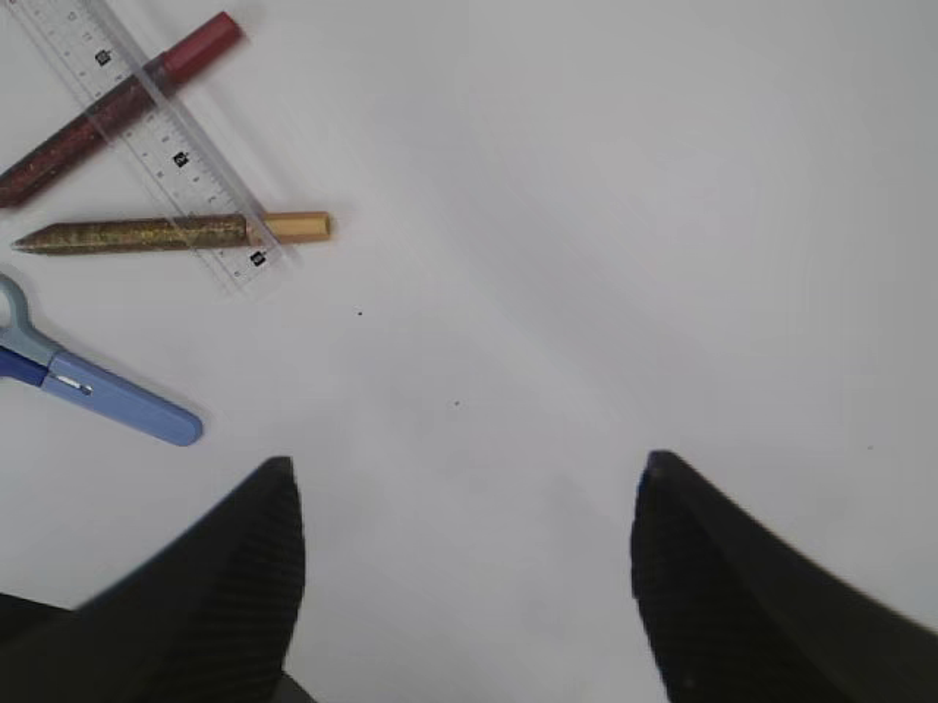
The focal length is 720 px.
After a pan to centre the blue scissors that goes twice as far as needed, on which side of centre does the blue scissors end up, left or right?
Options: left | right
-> right
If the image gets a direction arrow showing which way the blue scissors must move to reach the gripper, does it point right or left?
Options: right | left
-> right
